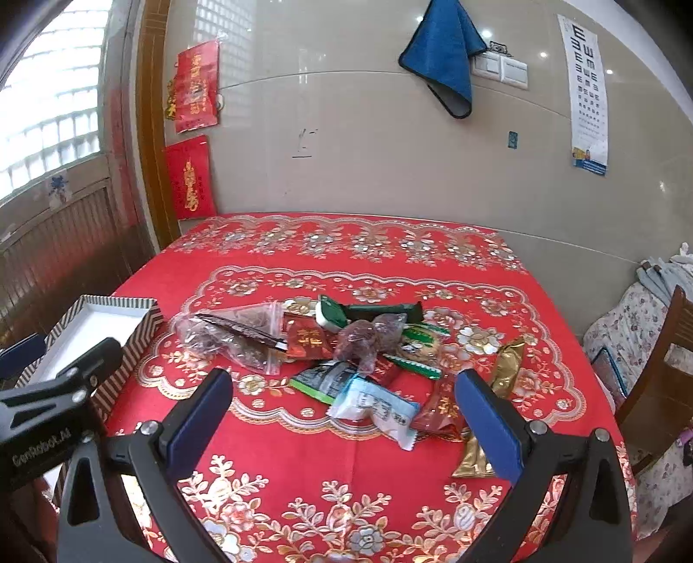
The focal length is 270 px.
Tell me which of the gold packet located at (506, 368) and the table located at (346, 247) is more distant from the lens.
table

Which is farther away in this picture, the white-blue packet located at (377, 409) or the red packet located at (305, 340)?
red packet

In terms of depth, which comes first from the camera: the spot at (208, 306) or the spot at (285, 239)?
spot at (208, 306)

